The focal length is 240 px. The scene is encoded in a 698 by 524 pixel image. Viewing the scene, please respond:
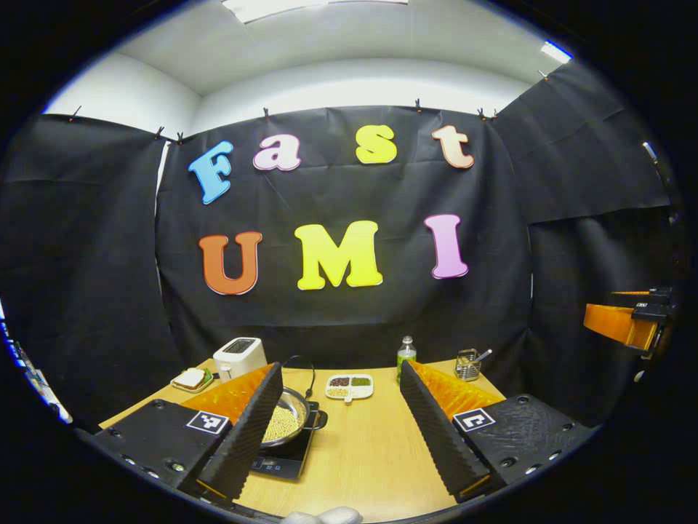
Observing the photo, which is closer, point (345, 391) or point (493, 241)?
point (345, 391)

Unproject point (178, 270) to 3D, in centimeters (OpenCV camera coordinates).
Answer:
(-79.8, 3.9, 87.9)

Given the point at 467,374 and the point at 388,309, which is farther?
the point at 388,309

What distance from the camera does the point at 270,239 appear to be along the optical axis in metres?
0.909

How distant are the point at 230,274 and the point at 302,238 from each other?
0.357m

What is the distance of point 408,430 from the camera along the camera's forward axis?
409 millimetres

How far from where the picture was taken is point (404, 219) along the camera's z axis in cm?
91.5

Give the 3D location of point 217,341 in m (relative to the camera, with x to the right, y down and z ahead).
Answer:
(-0.593, 0.404, 0.869)

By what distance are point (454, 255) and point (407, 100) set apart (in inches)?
39.71

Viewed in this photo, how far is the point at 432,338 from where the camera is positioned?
0.888m

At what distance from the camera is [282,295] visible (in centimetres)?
89.4

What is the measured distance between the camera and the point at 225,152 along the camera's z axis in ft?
3.031

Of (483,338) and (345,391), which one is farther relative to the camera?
(483,338)

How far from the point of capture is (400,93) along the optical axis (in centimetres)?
97.8

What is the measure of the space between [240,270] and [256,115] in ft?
3.196

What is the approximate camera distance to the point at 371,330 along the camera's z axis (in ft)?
2.922

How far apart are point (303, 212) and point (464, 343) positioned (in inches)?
36.36

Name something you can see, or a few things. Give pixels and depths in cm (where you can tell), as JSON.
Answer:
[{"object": "steel pot", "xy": [289, 423]}, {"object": "sandwich plate", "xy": [193, 379], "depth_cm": 56.2}, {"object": "black induction cooktop", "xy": [278, 463]}, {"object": "divided dish", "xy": [351, 386], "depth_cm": 64.5}, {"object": "wooden table", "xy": [364, 452]}, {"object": "green bottle", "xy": [405, 353], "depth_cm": 62.1}]
